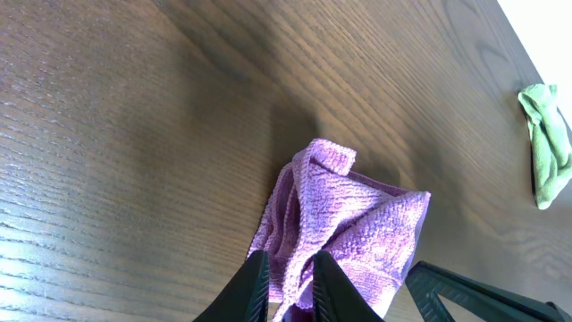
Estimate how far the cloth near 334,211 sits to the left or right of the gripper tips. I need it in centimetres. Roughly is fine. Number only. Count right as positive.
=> 3
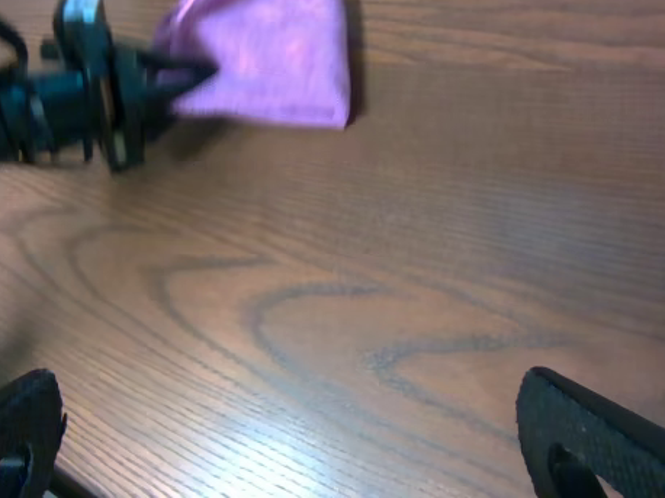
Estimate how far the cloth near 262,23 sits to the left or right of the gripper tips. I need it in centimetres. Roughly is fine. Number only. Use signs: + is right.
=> -2
